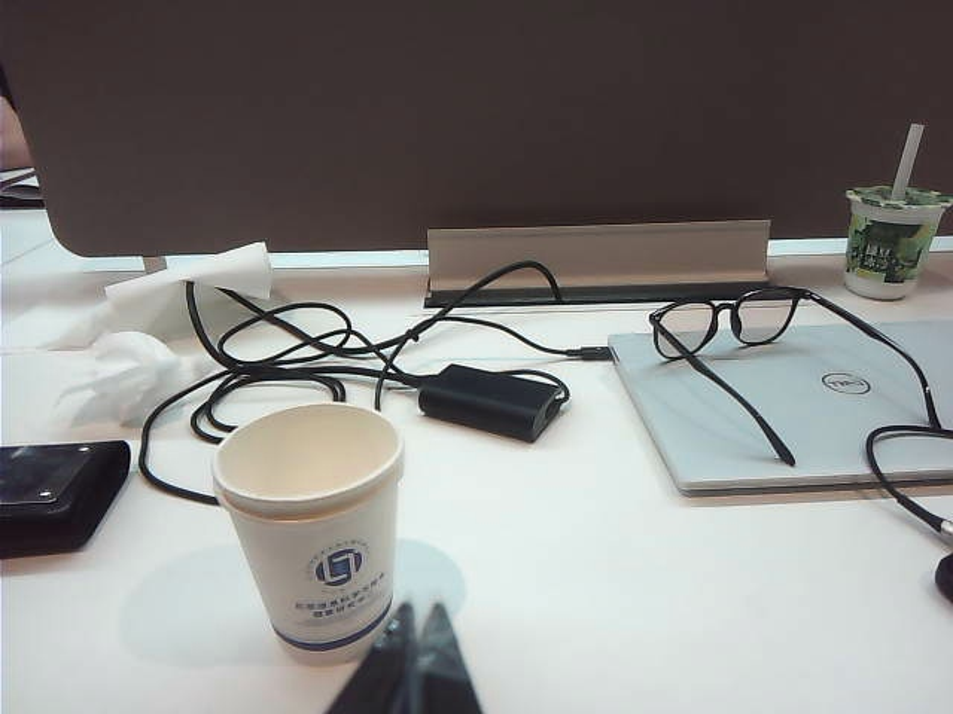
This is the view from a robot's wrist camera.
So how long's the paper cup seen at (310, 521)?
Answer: 0.10 m.
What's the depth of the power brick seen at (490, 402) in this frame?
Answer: 0.46 m.
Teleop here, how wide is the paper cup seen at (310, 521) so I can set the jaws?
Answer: 0.06 m.
